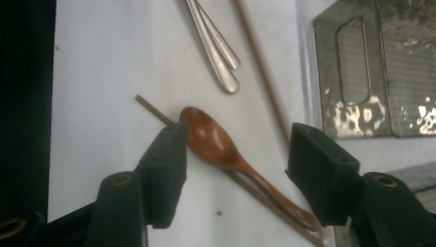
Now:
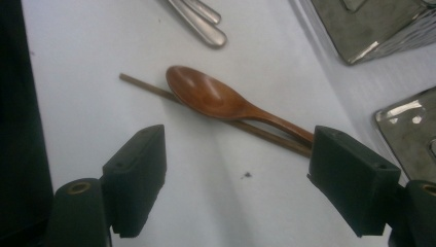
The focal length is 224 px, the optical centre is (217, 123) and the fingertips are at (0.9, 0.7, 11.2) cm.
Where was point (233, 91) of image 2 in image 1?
[230, 139]
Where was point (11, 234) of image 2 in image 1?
out of view
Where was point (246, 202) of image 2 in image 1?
[211, 235]
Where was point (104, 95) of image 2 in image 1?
[117, 110]
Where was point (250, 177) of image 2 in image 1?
[220, 215]
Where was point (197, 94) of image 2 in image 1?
[202, 137]
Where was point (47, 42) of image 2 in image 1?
[74, 41]
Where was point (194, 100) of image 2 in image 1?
[198, 143]
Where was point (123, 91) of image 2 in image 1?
[135, 111]
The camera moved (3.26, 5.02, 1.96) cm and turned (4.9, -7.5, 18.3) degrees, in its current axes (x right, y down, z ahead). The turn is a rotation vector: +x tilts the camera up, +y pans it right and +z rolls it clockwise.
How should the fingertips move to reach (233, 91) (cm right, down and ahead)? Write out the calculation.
Same point in image 1: (230, 139)
Lens distortion: small
With the camera's turn undone = (230, 139) rotated by (-4.9, 7.5, -18.3) degrees = (267, 149)
Parallax in y = 149 - 91 = 58 px
Pixels from centre = 149 - 123 = 26 px
Depth = (focal length * move down - pixels from centre * move ahead) / parallax = (224 * 5.02 - 26 * 1.96) / 58 = (1124.48 - 50.96) / 58 = 1073.52 / 58 = 18.5 cm
Right of the camera = (x - centre x) * depth / focal length = (233 - 217) * 18.5 / 224 = 1.3 cm
Down from the camera = (y - centre y) * depth / focal length = (91 - 123) * 18.5 / 224 = -2.6 cm
Offset = (right, down, depth) - fingertips = (1.3, -2.6, 18.5) - (0.9, 0.7, 11.2) = (0.4, -3.3, 7.3) cm
Is that point where the fingertips would close? no
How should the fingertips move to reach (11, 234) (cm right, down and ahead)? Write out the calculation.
Same point in image 1: out of view, so can't triangulate
Estimated depth ~ 18.2 cm
Right of the camera = (x - centre x) * depth / focal length = (11 - 217) * 18.2 / 224 = -16.7 cm
Down from the camera = (y - centre y) * depth / focal length = (234 - 123) * 18.2 / 224 = 9.0 cm
Offset = (right, down, depth) - fingertips = (-16.7, 9.0, 18.2) - (0.9, 0.7, 11.2) = (-17.6, 8.3, 7.0) cm
Is that point where the fingertips would close? no
